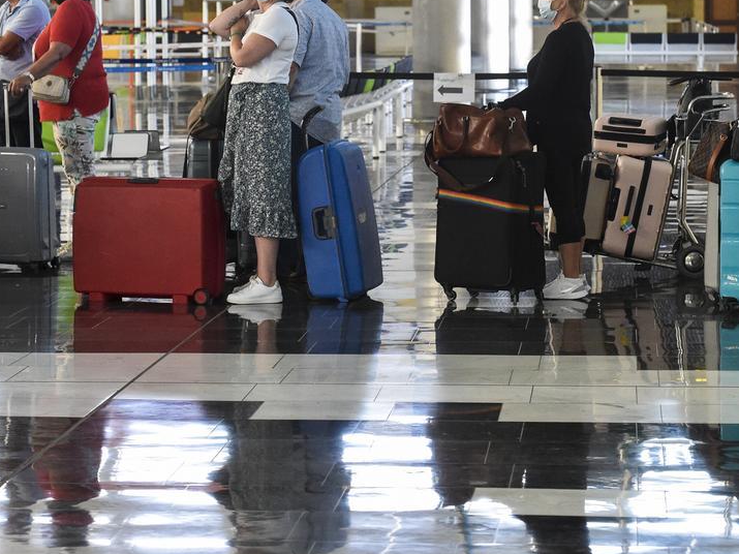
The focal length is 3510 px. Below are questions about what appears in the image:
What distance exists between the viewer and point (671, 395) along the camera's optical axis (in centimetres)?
1103

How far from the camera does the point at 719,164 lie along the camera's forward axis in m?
14.3

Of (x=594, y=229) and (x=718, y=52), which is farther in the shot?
(x=718, y=52)

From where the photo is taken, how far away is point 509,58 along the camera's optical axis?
6001 centimetres

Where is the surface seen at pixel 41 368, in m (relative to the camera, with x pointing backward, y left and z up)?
(-12.24, 1.14, -0.32)

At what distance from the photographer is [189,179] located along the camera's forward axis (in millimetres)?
14957

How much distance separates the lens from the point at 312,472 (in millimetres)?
9145

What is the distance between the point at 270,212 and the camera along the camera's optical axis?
14467 mm

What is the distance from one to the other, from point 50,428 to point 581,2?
4993 mm

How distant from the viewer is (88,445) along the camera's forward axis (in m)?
9.85

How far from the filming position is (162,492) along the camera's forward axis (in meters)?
8.80

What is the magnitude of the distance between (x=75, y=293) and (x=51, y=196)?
1310mm

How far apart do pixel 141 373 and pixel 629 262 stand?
228 inches

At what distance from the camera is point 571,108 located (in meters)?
14.7

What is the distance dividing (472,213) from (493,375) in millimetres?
2794

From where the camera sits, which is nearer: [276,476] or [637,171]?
[276,476]

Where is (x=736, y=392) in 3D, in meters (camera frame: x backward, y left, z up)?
(-11.07, -1.16, -0.36)

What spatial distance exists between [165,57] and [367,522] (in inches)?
1098

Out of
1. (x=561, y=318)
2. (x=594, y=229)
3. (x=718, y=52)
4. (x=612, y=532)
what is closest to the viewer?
(x=612, y=532)

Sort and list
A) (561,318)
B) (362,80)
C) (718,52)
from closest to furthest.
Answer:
(561,318)
(362,80)
(718,52)

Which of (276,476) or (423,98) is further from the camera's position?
(423,98)

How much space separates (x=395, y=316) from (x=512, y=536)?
641cm

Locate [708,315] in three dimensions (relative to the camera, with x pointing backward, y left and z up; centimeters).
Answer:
(-1423, -137, -16)
